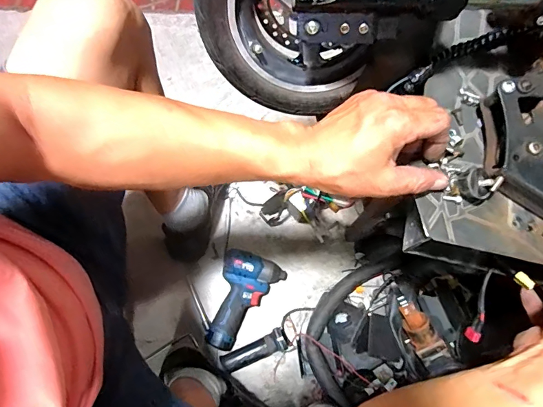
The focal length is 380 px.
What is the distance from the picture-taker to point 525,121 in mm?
344

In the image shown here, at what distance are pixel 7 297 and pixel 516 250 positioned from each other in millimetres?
421

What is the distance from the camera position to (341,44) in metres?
0.456

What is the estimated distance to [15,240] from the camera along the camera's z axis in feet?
1.156

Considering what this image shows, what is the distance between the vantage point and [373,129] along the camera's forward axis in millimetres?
324

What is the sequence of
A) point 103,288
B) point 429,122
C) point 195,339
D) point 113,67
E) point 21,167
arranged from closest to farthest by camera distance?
point 21,167 < point 429,122 < point 113,67 < point 103,288 < point 195,339

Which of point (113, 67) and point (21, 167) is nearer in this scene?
point (21, 167)

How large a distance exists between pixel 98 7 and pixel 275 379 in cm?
68.2

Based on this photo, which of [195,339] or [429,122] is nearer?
[429,122]

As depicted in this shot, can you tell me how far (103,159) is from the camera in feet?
1.014

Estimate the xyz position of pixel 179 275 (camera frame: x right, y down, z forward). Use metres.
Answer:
(-0.195, 0.151, 0.809)

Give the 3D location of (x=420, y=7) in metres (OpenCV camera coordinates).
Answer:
(0.129, -0.169, 0.328)

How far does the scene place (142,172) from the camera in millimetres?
323

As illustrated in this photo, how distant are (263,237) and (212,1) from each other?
0.530 meters

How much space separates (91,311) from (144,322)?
41.8 cm

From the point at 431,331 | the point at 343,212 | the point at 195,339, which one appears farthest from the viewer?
the point at 343,212

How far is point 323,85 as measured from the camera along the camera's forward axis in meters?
0.438

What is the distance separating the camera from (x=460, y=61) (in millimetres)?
412

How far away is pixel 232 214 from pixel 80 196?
389 millimetres

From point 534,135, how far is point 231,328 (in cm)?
61.7

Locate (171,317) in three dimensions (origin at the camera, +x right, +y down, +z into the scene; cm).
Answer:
(-20.5, 23.1, 78.5)

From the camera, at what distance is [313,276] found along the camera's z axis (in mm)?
807

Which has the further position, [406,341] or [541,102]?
[406,341]
